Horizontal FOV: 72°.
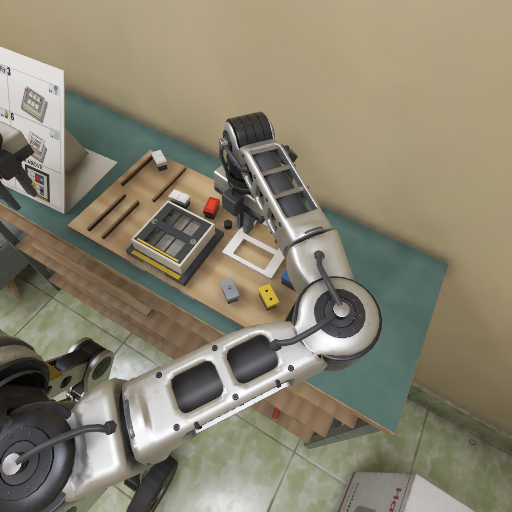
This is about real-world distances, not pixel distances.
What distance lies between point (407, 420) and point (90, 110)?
1.544 metres

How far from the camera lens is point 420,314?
72.2cm

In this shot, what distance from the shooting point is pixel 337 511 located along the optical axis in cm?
118.5

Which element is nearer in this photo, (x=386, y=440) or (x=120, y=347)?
(x=386, y=440)

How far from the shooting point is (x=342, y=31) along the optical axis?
1.790 feet

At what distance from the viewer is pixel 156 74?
0.816 metres

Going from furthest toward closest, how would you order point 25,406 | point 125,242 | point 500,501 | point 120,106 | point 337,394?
point 500,501, point 120,106, point 125,242, point 337,394, point 25,406

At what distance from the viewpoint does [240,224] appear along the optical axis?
672 millimetres

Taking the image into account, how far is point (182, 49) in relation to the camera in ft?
2.379

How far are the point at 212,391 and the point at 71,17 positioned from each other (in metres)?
0.931

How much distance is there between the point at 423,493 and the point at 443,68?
2.880 ft

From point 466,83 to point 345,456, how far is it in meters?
1.256

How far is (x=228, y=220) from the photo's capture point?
0.788 m

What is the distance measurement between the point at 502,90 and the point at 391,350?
466 millimetres

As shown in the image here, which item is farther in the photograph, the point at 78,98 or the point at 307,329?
the point at 78,98

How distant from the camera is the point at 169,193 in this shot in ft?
2.747

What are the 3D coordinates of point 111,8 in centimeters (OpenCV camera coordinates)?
(-30.7, -52.5, 73.9)

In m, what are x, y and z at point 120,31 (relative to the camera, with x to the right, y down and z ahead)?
(-0.301, -0.499, 0.774)

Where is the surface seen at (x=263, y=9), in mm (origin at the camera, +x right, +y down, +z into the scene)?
(13, -412, 582)

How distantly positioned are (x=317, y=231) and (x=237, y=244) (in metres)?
0.388

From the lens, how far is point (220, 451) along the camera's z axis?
1.269 m

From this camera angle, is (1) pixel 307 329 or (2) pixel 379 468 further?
(2) pixel 379 468

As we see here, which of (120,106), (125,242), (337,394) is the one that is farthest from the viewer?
(120,106)
